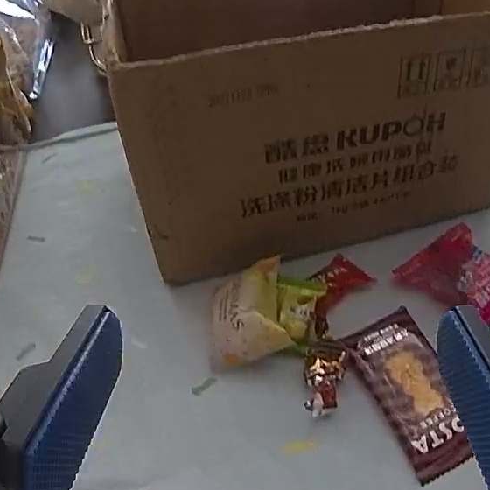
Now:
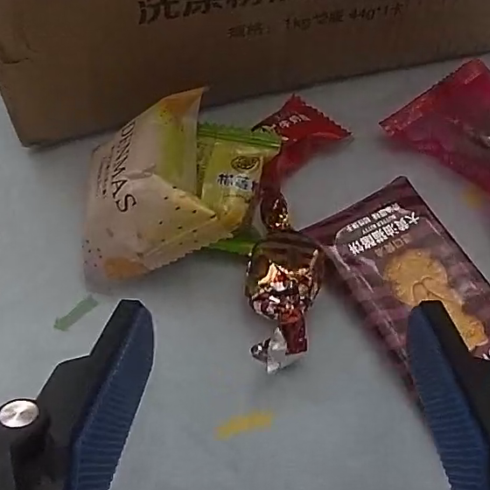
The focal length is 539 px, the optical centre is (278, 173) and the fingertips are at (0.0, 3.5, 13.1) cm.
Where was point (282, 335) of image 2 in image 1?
[321, 397]
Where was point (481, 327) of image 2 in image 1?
[439, 397]
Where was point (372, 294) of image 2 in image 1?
[376, 377]
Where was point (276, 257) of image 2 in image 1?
[320, 355]
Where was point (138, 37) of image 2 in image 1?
[241, 224]
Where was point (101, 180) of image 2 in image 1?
[222, 310]
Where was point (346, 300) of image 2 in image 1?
[360, 380]
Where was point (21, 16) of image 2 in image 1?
[170, 214]
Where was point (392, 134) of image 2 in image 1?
[399, 278]
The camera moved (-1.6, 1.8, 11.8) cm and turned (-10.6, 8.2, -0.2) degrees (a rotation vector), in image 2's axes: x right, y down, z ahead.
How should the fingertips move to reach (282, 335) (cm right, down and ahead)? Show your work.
In image 1: (321, 397)
Lens distortion: too large to triangulate
Depth ≈ 14.3 cm
Right of the camera = (x - centre x) × depth / focal length = (282 - 278) × 14.3 / 539 = 0.1 cm
Down from the camera = (y - centre y) × depth / focal length = (335 - 173) × 14.3 / 539 = 4.3 cm
From the fingertips = (right, down, depth) - fingertips = (0.1, 4.3, 14.3) - (0.0, 3.5, 13.1) = (0.1, 0.8, 1.2) cm
Would the fingertips close on that exact spot? maybe
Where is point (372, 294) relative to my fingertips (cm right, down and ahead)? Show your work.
In image 1: (376, 377)
Lens distortion: too large to triangulate
Depth ≈ 15.1 cm
Right of the camera = (x - centre x) × depth / focal length = (372 - 278) × 15.1 / 539 = 2.6 cm
Down from the camera = (y - centre y) × depth / focal length = (294 - 173) × 15.1 / 539 = 3.4 cm
From the fingertips = (right, down, depth) - fingertips = (2.6, 3.4, 15.1) - (0.0, 3.5, 13.1) = (2.6, -0.1, 2.0) cm
Would the fingertips close on that exact spot? no
